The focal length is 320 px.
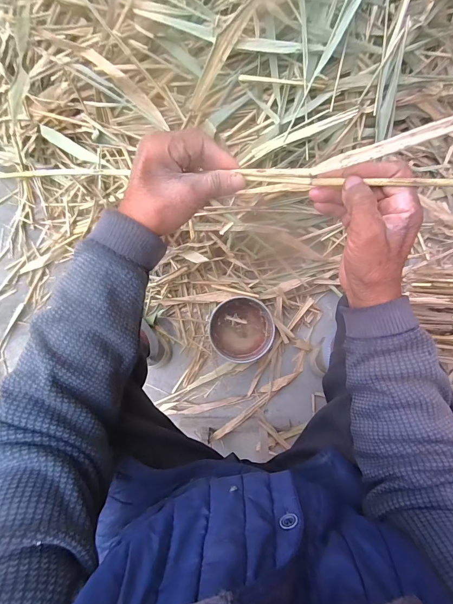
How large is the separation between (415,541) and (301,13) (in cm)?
76.2

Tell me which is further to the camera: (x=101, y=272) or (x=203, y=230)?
(x=203, y=230)

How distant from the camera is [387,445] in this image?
308 millimetres

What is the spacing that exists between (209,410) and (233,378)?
0.368ft

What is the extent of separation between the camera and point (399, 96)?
65.7 centimetres

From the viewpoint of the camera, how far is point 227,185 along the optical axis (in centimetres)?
32.3

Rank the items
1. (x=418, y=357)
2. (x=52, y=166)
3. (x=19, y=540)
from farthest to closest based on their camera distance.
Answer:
(x=52, y=166), (x=418, y=357), (x=19, y=540)

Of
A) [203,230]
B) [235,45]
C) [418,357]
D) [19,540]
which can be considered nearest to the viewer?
[19,540]

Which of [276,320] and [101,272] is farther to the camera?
[276,320]

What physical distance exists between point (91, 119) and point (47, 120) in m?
0.139

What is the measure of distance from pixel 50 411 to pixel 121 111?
658mm

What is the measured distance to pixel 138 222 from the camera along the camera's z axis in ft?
0.986

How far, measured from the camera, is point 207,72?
60.9 centimetres

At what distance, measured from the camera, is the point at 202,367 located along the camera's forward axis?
2.756 ft

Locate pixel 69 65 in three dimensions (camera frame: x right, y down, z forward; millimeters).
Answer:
(-283, -423, 632)

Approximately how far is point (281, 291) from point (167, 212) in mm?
531

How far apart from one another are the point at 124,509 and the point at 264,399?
506mm

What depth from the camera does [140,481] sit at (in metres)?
0.371

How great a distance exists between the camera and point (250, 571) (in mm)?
199

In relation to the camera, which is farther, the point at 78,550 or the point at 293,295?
the point at 293,295

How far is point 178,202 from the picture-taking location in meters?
0.306

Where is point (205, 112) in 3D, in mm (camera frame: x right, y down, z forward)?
(-39, -369, 667)

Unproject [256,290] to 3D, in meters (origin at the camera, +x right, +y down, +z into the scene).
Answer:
(0.079, -0.025, 0.821)
